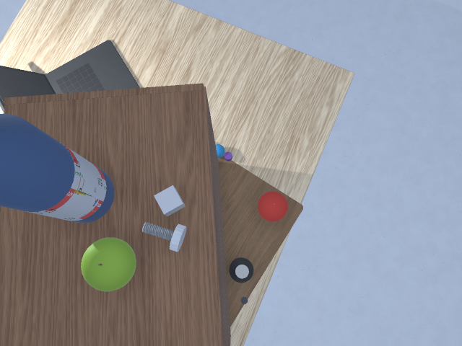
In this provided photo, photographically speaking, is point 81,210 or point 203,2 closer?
point 81,210

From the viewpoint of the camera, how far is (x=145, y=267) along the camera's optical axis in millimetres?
587

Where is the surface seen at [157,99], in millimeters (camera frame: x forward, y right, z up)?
(640, -118, 118)

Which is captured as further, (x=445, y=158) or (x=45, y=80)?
(x=445, y=158)

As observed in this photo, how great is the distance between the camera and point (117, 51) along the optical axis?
1239mm

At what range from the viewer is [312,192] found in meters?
1.85

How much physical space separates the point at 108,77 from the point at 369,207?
4.153ft

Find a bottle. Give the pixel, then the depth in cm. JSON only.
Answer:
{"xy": [241, 269], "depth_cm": 88.7}

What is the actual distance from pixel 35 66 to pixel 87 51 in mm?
171

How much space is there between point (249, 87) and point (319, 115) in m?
0.23

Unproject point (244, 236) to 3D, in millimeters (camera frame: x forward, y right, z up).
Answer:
(1130, 38, -178)

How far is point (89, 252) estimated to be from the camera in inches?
20.99

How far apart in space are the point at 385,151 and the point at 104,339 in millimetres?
1639

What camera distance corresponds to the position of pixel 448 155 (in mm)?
1882

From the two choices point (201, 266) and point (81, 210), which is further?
point (201, 266)

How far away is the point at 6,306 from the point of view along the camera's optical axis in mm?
577

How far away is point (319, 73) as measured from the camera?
1229 mm

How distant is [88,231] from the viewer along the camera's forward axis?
0.60 metres
